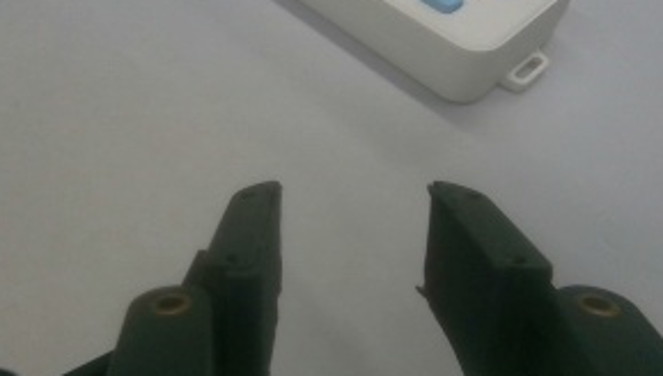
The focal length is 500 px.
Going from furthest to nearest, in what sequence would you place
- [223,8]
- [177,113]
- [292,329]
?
[223,8]
[177,113]
[292,329]

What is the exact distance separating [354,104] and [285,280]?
7.9 cm

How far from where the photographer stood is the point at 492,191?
0.179m

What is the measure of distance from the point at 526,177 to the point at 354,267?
7.2cm

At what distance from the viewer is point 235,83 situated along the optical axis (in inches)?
8.06

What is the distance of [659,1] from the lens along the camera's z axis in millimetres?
238

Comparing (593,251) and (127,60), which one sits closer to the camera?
(593,251)

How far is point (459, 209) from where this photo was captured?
0.090m

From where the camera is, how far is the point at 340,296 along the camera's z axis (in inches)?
6.17

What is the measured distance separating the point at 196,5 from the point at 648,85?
199 millimetres

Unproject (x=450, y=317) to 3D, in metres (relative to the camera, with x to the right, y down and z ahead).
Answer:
(0.021, 0.023, 0.089)

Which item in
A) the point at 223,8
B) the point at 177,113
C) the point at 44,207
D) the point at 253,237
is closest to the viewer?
the point at 253,237

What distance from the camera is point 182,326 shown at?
0.207 feet

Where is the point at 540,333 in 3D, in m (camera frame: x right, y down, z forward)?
(0.029, 0.021, 0.071)

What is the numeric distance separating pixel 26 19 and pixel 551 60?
0.236 meters

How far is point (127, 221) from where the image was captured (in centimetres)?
16.9

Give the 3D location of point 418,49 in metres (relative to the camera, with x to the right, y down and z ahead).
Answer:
(0.033, -0.053, 0.192)

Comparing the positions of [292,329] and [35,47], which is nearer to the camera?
[292,329]

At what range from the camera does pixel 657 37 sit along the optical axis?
0.224m

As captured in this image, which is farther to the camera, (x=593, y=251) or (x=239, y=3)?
(x=239, y=3)

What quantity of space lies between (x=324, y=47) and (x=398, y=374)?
13.8 centimetres

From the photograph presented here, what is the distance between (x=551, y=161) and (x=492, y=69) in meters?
0.040

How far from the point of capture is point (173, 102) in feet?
0.653
